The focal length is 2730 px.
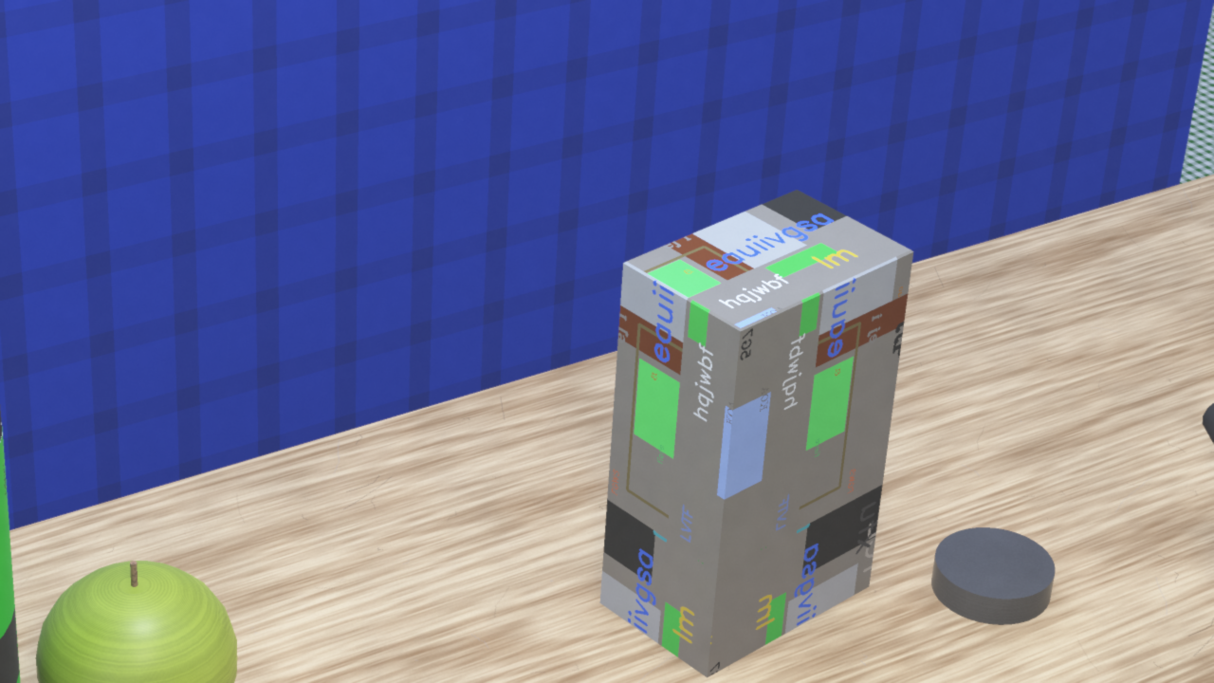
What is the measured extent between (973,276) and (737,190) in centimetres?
31.1

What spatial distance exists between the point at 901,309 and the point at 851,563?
0.118 meters

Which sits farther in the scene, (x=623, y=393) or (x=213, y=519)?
(x=213, y=519)

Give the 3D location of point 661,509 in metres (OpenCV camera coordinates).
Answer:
(0.021, 0.066, 1.071)

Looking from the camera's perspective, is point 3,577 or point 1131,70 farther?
point 1131,70

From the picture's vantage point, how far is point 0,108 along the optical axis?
134.8cm

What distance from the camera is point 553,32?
152.0 cm

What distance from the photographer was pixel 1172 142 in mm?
1867

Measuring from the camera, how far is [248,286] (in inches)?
58.50

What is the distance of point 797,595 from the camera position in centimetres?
110.6

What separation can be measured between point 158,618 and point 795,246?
0.917ft

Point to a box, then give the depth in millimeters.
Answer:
(750,427), 1032 millimeters

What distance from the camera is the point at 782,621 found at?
3.632ft

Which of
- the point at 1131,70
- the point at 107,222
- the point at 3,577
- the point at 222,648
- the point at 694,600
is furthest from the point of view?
the point at 1131,70

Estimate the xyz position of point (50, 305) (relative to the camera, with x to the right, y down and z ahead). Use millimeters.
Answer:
(-289, -18, 1420)

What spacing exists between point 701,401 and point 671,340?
0.026 meters

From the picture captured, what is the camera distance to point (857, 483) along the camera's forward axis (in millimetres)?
1102

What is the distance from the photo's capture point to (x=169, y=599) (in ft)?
3.285
